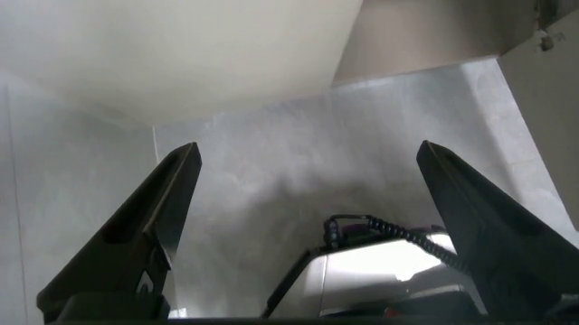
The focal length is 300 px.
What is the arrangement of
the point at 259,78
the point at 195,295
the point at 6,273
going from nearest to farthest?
1. the point at 6,273
2. the point at 259,78
3. the point at 195,295

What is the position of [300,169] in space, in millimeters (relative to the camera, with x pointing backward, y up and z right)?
(-746, -3, 32)

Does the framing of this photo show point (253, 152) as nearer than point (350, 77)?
No

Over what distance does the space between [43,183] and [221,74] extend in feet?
0.970

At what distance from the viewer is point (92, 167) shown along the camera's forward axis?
0.514m

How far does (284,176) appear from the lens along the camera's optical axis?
0.745 m

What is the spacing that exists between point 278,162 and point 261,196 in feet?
0.313

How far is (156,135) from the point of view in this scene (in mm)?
749

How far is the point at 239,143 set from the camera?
2.463 ft

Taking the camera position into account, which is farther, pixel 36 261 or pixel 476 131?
pixel 476 131

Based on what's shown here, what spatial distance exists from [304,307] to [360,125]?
1.501 feet

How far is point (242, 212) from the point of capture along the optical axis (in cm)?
73.7

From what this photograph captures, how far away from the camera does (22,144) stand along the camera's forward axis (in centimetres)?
38.0

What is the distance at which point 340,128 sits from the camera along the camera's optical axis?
29.60 inches

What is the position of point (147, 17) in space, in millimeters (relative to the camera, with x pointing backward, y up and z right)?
(-274, 144, -134)

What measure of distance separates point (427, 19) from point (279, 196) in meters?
0.541

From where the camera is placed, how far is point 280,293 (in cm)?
50.9

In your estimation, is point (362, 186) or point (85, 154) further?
point (362, 186)

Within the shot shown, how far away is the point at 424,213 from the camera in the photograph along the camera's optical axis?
0.727m

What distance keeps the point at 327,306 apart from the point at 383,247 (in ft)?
0.471

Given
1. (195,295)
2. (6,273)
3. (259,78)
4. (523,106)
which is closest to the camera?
(6,273)

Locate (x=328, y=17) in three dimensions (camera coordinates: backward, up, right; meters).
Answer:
(-0.339, 0.178, 0.048)

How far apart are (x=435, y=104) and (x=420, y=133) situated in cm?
8.8
